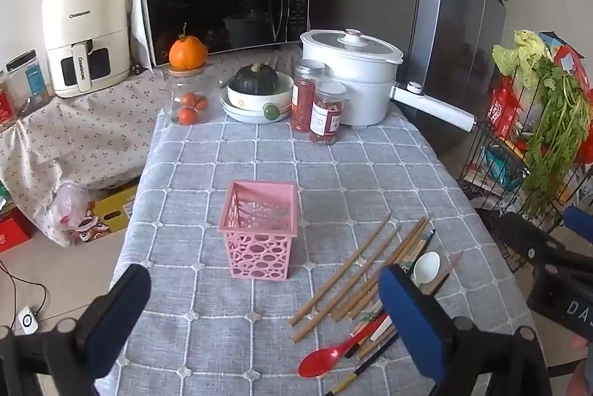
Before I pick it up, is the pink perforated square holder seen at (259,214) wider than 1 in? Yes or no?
yes
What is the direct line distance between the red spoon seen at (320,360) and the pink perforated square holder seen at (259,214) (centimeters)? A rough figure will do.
19
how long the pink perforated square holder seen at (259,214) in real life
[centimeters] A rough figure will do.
12
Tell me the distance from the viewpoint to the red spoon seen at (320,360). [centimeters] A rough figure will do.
24
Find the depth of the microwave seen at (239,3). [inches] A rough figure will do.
22
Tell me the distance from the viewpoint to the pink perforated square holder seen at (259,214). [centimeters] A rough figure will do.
34
